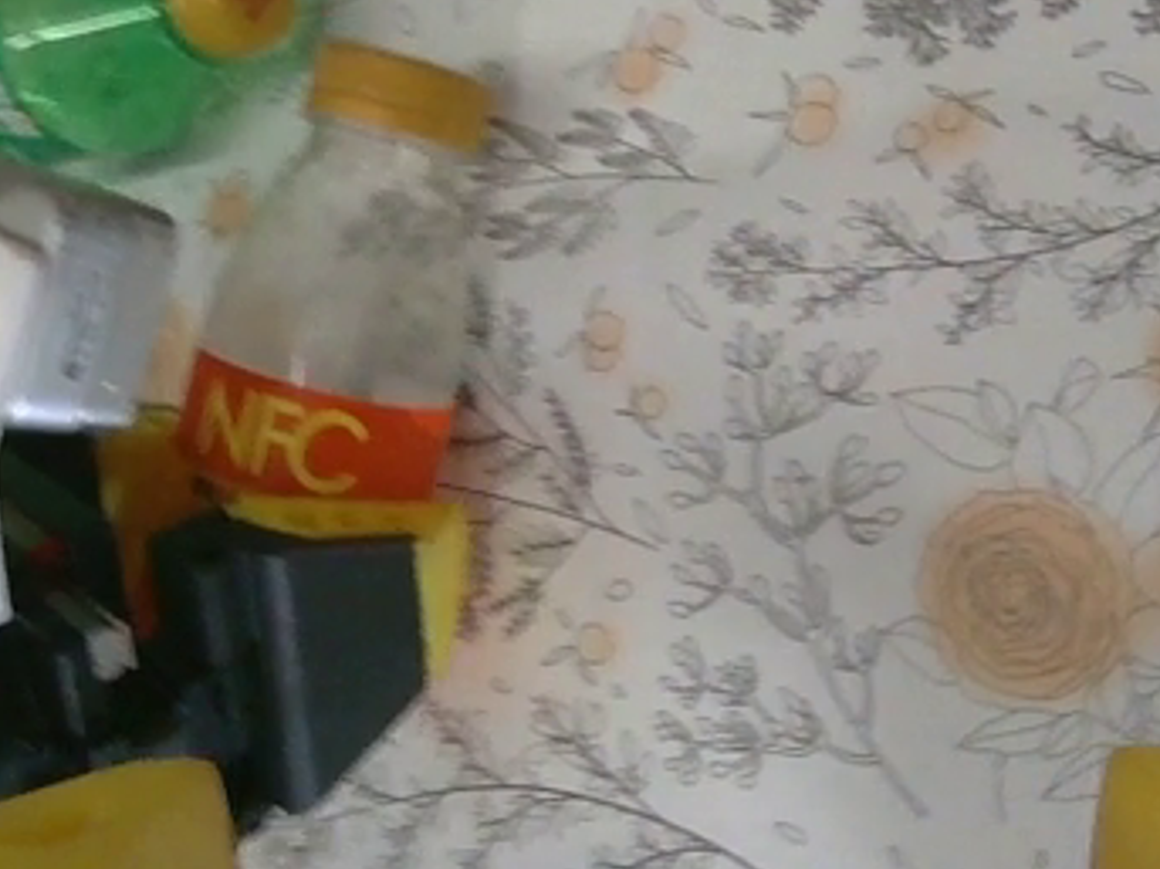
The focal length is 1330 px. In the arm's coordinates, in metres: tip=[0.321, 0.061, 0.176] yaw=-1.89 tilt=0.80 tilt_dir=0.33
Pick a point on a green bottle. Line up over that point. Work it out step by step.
Green bottle: pixel (93, 42)
Spot straight below the gripper: (1158, 642)
Gap right in the image ≈ -0.237 m
Gap up in the image ≈ 0.148 m
Image right, in the arm's axes = (cos(yaw), sin(yaw)) = (cos(-1.89), sin(-1.89)) = (-0.314, -0.949)
Image up, in the arm's axes = (-sin(yaw), cos(yaw)) = (0.949, -0.314)
Move = gap right · image right + gap up · image up = -0.237 · (-0.314, -0.949) + 0.148 · (0.949, -0.314) = (0.215, 0.178) m
Target = tip + move = (0.321, 0.061) + (0.215, 0.178) = (0.536, 0.239) m
Length of the move = √(0.215² + 0.178²) = 0.279 m
Lined up already (within 0.02 m)? 0.279 ≥ 0.02, so no
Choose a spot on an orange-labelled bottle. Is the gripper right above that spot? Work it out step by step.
Orange-labelled bottle: pixel (336, 333)
Spot straight below the gripper: (1158, 642)
Gap right in the image ≈ -0.148 m
Gap up in the image ≈ 0.064 m
Image right, in the arm's axes = (cos(yaw), sin(yaw)) = (cos(-1.89), sin(-1.89)) = (-0.314, -0.949)
Image up, in the arm's axes = (-sin(yaw), cos(yaw)) = (0.949, -0.314)
Move = gap right · image right + gap up · image up = -0.148 · (-0.314, -0.949) + 0.064 · (0.949, -0.314) = (0.107, 0.120) m
Target = tip + move = (0.321, 0.061) + (0.107, 0.120) = (0.428, 0.181) m
Length of the move = √(0.107² + 0.120²) = 0.161 m
Lined up (within 0.02 m)? 0.161 ≥ 0.02, so no
